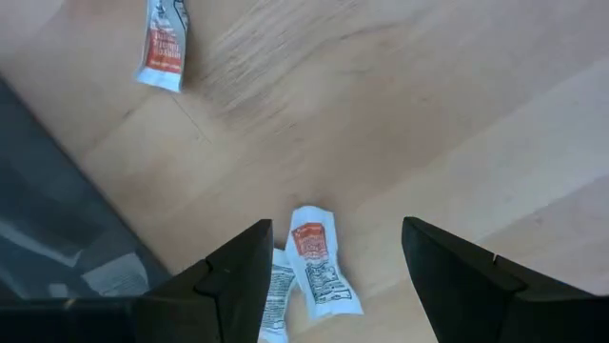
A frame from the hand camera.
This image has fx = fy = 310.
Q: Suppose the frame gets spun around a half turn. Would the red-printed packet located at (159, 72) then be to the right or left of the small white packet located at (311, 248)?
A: Right.
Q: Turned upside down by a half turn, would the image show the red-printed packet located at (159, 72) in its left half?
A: No.
